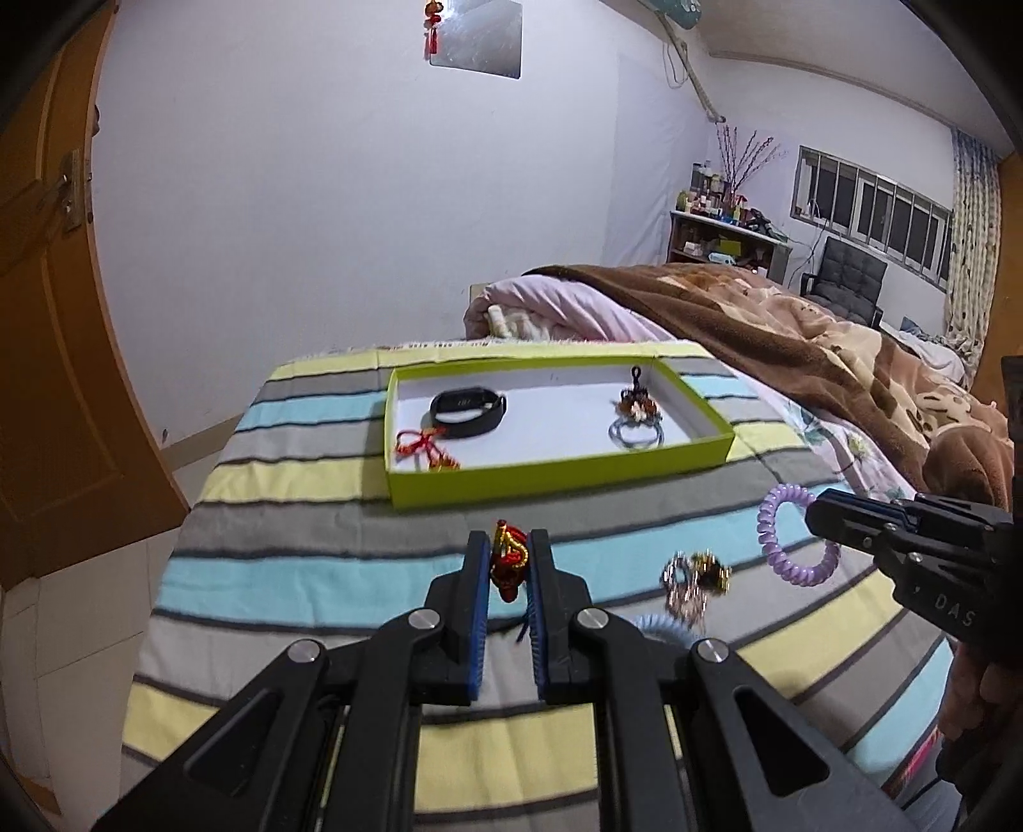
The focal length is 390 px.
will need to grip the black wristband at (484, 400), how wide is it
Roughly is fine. I'd estimate 7 centimetres.
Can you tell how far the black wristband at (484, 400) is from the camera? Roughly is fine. Close to 35 centimetres.
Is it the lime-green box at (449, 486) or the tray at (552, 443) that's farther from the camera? It's the tray.
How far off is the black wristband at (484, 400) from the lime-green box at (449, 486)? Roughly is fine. Roughly 12 centimetres in a straight line.
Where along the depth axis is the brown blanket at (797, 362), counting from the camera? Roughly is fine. Roughly 62 centimetres from the viewpoint.
